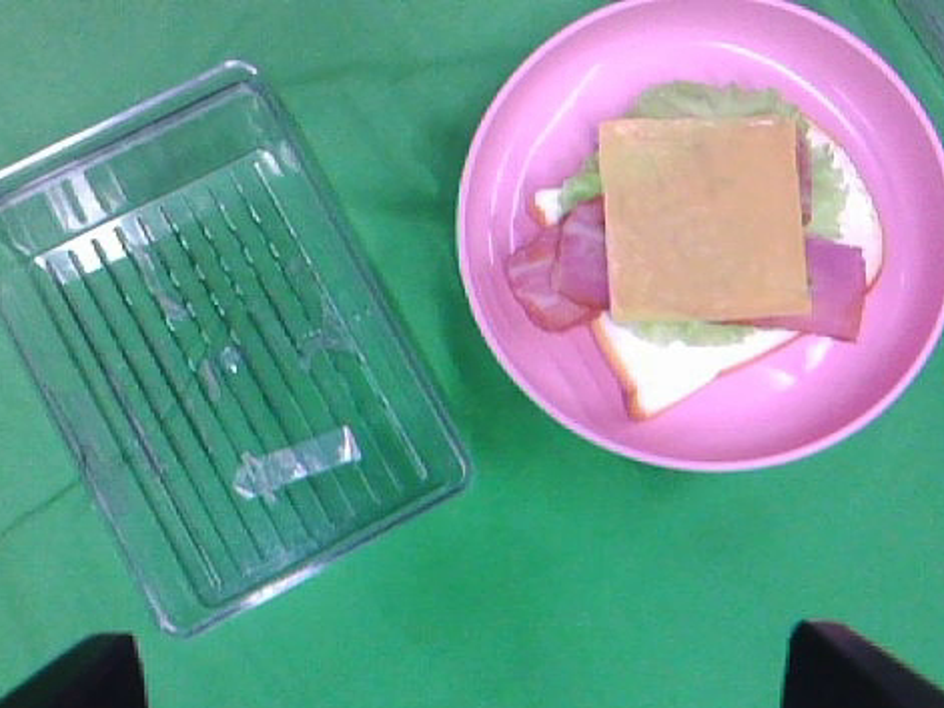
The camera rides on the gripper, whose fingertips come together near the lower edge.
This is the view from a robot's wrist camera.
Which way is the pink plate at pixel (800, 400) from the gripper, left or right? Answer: right
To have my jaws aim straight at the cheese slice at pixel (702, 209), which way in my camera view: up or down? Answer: up
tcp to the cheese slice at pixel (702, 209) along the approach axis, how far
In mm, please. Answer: 314
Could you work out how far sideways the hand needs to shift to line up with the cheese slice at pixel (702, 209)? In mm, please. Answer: 104 to the right
